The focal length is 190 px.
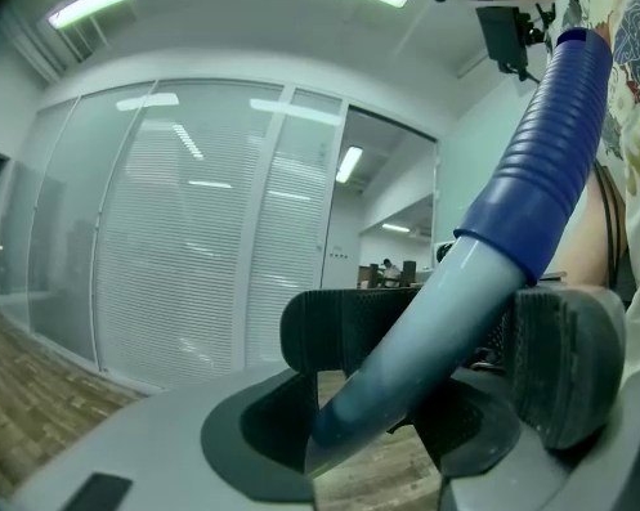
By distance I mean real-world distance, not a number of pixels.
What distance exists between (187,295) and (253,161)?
39.28 inches

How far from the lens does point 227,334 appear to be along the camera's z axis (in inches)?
48.14

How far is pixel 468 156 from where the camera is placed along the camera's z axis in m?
1.10

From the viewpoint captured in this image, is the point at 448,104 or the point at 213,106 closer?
the point at 213,106

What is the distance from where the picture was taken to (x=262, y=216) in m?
1.29

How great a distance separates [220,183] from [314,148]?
0.70 meters

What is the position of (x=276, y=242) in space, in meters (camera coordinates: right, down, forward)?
(-0.290, -0.085, 1.295)

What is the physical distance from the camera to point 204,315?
3.972 ft

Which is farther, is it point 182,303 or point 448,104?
point 448,104

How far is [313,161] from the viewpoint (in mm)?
1350

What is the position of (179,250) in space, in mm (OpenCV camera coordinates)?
(-945, -39, 1212)

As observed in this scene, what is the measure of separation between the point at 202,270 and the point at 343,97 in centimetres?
171.3

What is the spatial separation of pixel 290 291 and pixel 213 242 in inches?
23.69

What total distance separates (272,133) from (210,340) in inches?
59.24

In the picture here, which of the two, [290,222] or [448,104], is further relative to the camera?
[448,104]

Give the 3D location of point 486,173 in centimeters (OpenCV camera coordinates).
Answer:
(105.5, -56.6, 92.7)

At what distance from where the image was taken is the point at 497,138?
0.81 meters

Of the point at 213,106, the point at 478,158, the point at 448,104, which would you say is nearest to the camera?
the point at 478,158

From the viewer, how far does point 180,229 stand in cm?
122.0

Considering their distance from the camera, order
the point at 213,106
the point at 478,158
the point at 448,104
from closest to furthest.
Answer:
the point at 478,158
the point at 213,106
the point at 448,104

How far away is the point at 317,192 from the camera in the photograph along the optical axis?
1.34 metres

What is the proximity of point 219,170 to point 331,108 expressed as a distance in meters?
0.99

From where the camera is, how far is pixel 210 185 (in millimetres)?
1257
